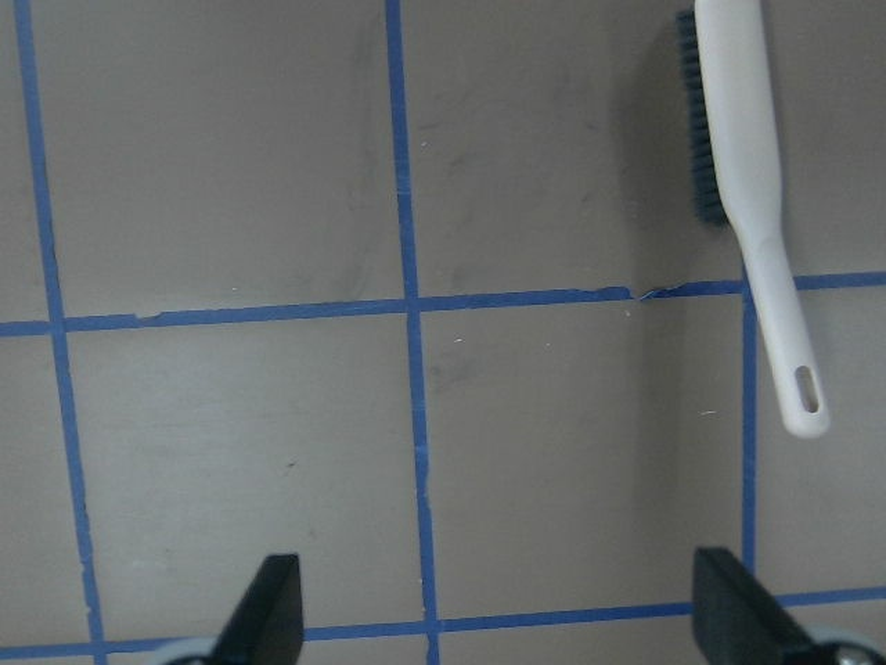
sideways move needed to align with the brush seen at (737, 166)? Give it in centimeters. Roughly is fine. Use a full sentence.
The lateral move that lines the hand up with the brush seen at (737, 166) is 16 centimeters to the right.
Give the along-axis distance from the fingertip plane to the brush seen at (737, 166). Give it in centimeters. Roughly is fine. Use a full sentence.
Along where the gripper points, the separation between its tips and the brush seen at (737, 166) is 24 centimeters.
